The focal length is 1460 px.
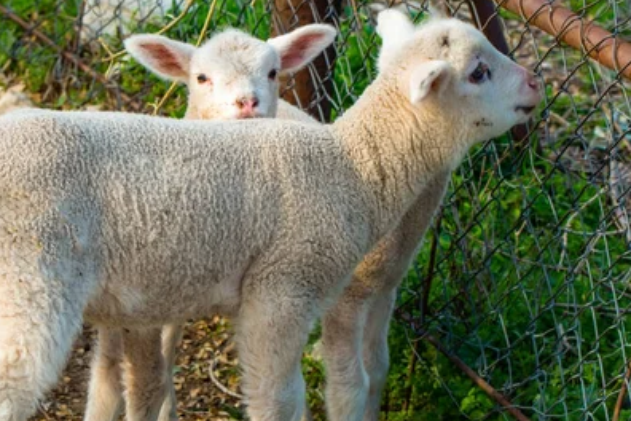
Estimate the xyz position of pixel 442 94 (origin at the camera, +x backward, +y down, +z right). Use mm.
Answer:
(-4428, -351, 385)

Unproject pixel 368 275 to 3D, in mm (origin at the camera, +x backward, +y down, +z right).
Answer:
(-4671, 207, 171)

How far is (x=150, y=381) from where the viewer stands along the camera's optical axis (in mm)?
4481

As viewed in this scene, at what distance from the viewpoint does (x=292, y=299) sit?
13.6 ft

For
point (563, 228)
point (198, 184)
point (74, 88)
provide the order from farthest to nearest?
point (74, 88), point (563, 228), point (198, 184)

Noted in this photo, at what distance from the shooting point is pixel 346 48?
20.6ft

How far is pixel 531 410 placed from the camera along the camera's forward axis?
484 centimetres

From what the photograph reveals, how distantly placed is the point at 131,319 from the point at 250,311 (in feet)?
1.13

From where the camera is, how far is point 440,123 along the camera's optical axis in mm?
4467

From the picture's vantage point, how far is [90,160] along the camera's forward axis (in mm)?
3894

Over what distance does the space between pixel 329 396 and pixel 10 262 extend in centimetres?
137

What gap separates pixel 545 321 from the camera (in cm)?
531

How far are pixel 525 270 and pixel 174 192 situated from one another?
1.89 meters

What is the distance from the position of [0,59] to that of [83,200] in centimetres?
395

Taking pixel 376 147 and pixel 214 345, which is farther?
pixel 214 345

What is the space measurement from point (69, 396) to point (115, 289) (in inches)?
57.4

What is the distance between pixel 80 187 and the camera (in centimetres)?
386

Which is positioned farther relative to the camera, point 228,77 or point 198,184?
point 228,77

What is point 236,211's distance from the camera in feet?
13.4

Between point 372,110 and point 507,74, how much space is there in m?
0.43

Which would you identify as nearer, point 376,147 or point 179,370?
point 376,147

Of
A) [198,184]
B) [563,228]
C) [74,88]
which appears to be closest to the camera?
[198,184]

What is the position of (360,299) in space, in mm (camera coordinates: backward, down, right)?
(-4682, 284, 146)
